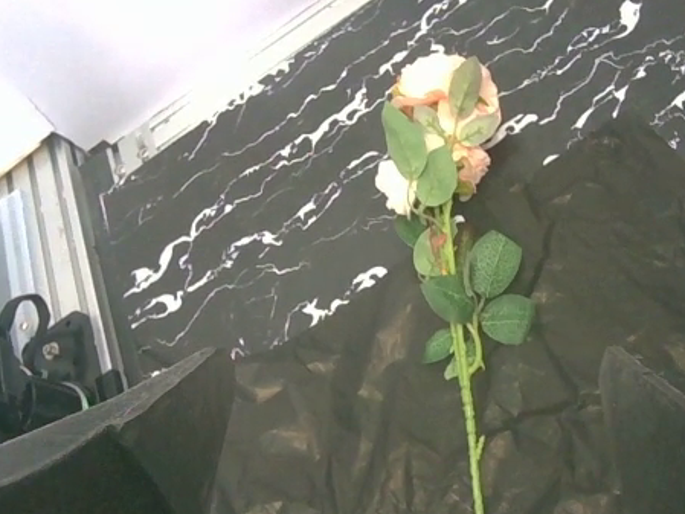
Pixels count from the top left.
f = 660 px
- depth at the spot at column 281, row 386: 0.485 m
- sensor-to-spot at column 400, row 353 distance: 0.449 m
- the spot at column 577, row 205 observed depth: 0.430 m
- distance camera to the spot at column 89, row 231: 0.663 m
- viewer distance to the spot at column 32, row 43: 0.650 m
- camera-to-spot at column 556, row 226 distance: 0.431 m
